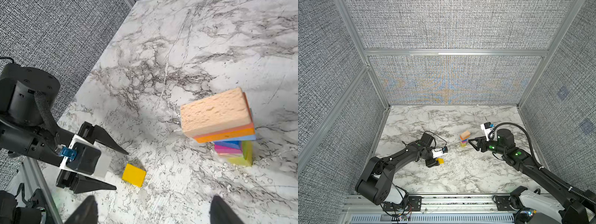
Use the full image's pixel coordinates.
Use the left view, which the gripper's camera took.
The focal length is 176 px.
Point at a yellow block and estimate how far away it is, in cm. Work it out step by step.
Pixel: (133, 175)
Opposite edges: (124, 171), (144, 180)
Size in pixels = √((144 − 124)² + (180 − 171)²) = 22 px
Real size ≈ 4.2 cm
Distance from the camera = focal length × real size / size in pixels = 176 × 4.2 / 22 = 33.6 cm
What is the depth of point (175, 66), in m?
0.44
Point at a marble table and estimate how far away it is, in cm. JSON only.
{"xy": [291, 35], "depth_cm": 30.8}
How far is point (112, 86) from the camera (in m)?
0.56
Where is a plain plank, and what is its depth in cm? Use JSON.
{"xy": [214, 112], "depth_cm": 15.9}
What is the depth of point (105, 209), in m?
0.36
